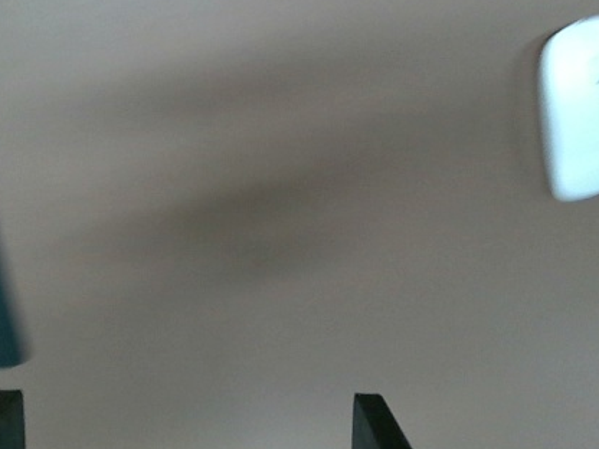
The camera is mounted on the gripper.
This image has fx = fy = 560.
Q: How much further along its pointing direction must the tool tip go to reach the level of the mouse?
A) 0.356 metres
B) 0.178 metres
C) 0.712 metres
A: B
Q: To line the hand up with the mouse, how far left or right, and how far up or down?
A) right 0.233 metres, up 0.101 metres
B) left 0.233 metres, down 0.101 metres
C) left 0.233 metres, up 0.101 metres
D) right 0.233 metres, down 0.101 metres
A: A
